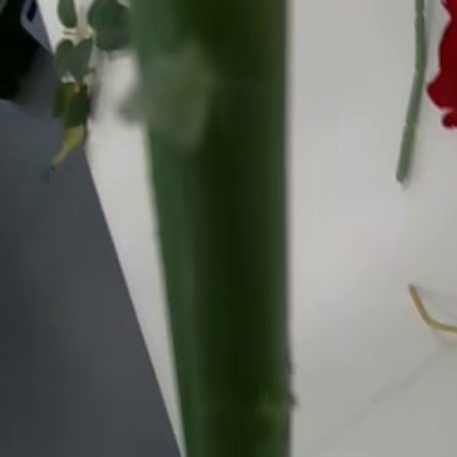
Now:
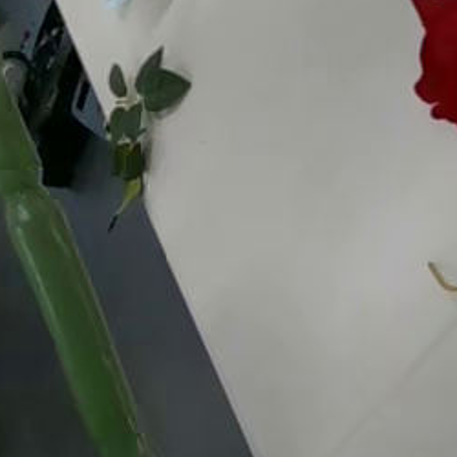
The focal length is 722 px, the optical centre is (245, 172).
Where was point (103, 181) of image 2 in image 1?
[49, 98]
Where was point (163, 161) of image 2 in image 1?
[111, 110]
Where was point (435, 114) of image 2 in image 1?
[447, 121]
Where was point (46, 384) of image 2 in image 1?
out of view
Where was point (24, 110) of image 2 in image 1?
out of view
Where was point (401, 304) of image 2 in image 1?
[371, 327]
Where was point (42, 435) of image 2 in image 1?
out of view
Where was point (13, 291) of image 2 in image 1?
out of view
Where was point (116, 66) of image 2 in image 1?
out of view
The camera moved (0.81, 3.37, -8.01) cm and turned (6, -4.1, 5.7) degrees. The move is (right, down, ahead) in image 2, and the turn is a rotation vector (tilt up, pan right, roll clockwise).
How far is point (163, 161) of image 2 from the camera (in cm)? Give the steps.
Match in image 1: (111, 110)
Lens distortion: small
Corrected for the turn = (111, 110) rotated by (-6, 4.1, -5.7) degrees = (162, 197)
Disparity in y = 197 - 161 = 36 px
Pixels from centre = 197 - 172 = 25 px
Depth = (focal length * move down - pixels from centre * move ahead) / disparity = (722 * 3.37 - 25 * (-8.01)) / 36 = (2433.14 - (-200.25)) / 36 = 2633.39 / 36 = 73.1 cm
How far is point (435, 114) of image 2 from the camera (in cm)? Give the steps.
Match in image 1: (447, 121)
Lens distortion: small
Corrected for the turn = (447, 121) rotated by (-6, 4.1, -5.7) degrees = (501, 174)
Disparity in x = 501 - 435 = 66 px
Pixels from centre = 501 - 245 = 256 px
Depth = (focal length * move right - pixels from centre * move ahead) / disparity = (722 * 0.81 - 256 * (-8.01)) / 66 = (584.82 - (-2050.56)) / 66 = 2635.38 / 66 = 39.9 cm
